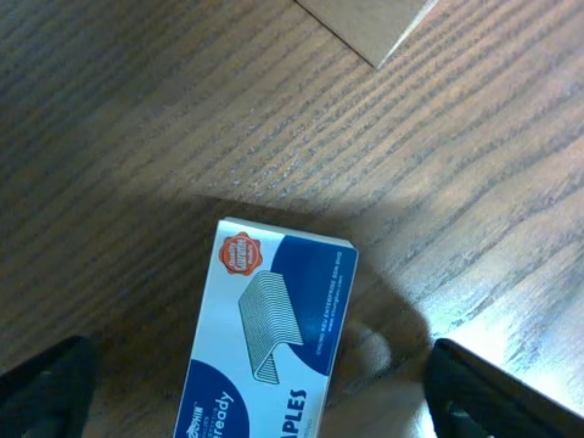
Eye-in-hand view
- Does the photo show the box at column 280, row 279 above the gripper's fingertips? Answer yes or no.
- yes
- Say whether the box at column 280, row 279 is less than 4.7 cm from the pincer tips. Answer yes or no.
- yes
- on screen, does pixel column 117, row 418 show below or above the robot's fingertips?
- below
